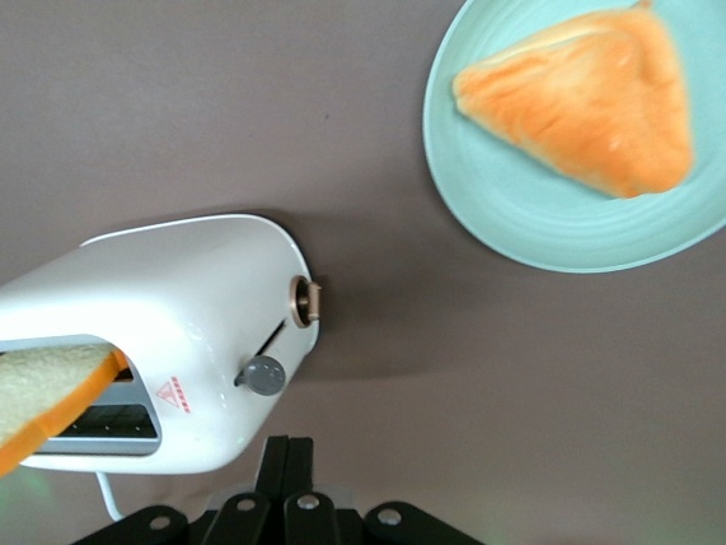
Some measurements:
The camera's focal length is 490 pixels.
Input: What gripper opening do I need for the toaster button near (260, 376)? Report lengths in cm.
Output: roughly 2.3 centimeters
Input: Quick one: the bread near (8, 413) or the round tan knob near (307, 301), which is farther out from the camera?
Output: the round tan knob
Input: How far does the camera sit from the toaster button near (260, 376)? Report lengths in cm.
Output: roughly 27.0 centimeters
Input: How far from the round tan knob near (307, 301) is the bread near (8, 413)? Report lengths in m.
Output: roughly 0.196 meters
